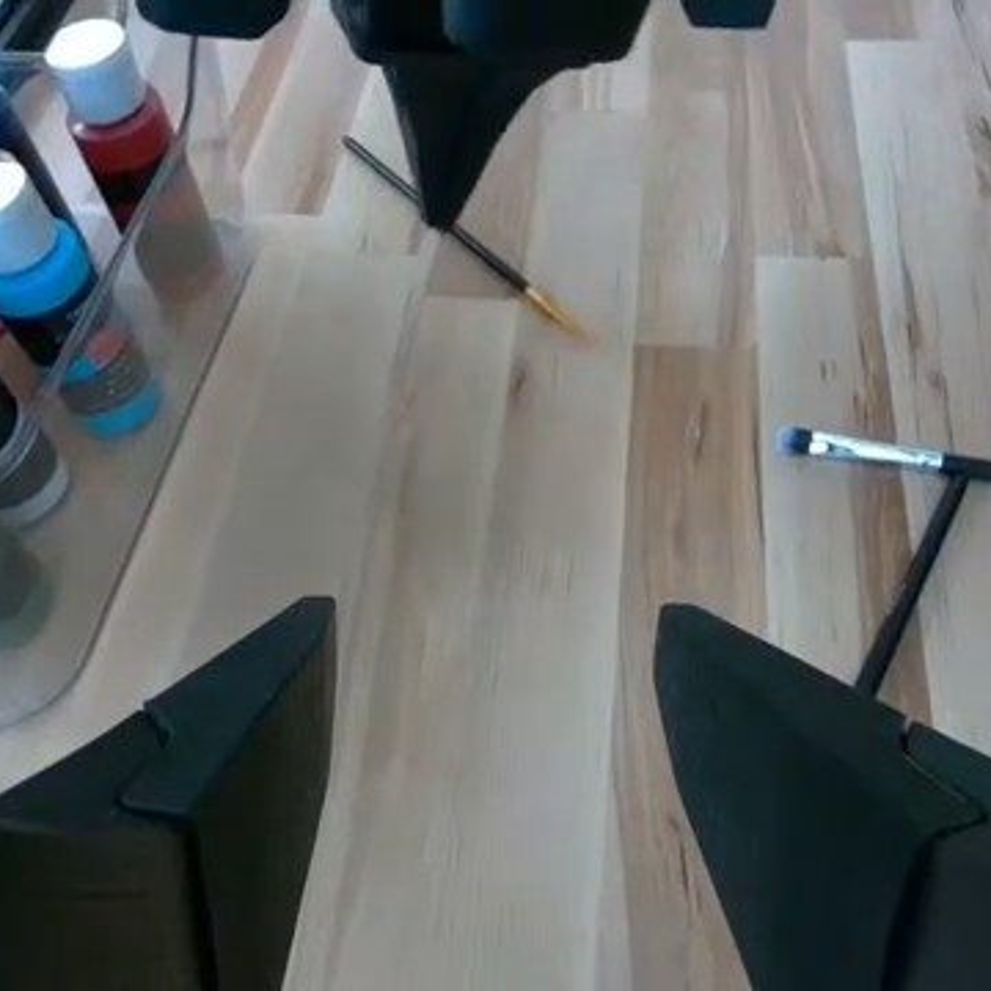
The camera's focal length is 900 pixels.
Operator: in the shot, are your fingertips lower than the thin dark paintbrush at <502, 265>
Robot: yes
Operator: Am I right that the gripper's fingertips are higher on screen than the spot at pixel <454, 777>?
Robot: yes
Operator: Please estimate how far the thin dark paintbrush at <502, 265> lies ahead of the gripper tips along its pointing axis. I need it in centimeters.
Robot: 26.8
